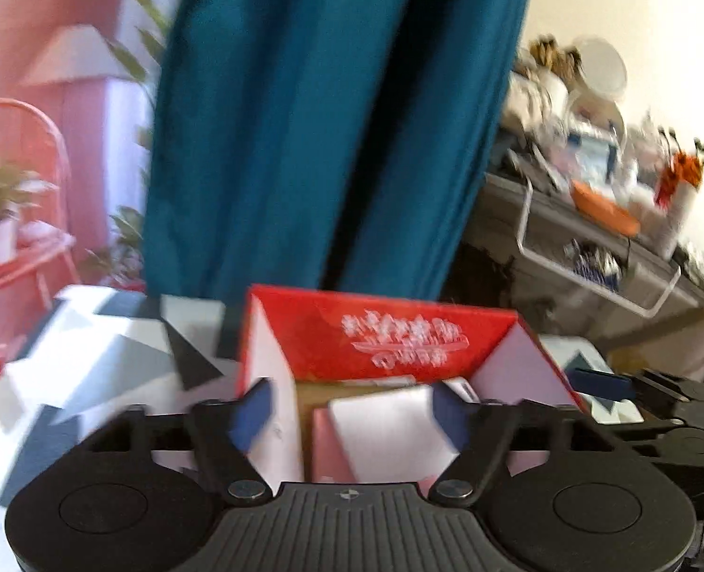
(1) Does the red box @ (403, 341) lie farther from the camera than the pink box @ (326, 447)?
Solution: Yes
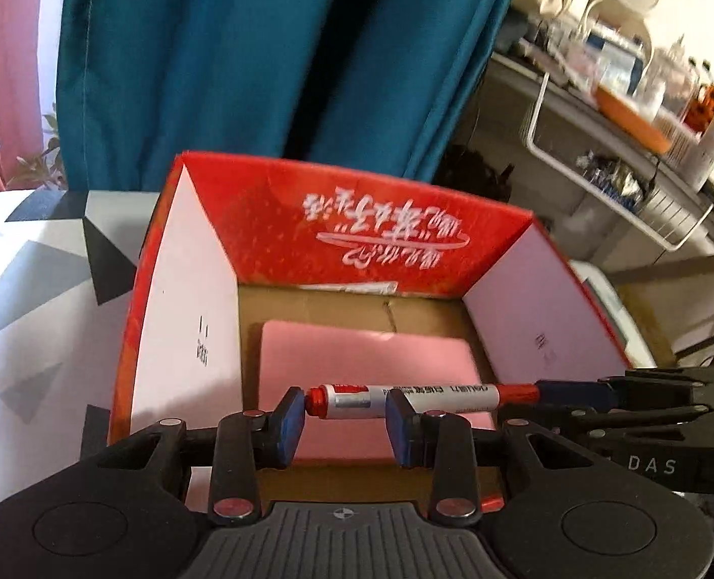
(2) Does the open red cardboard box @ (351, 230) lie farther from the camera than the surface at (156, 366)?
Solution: Yes
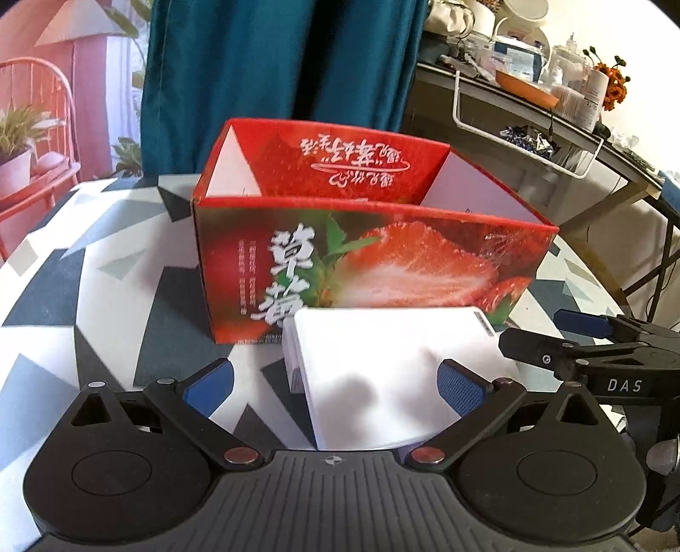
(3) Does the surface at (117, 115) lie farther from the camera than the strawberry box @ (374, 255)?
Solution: Yes
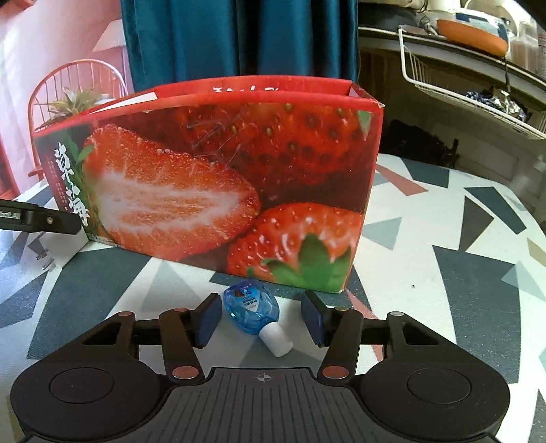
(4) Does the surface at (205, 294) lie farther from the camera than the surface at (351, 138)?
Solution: Yes
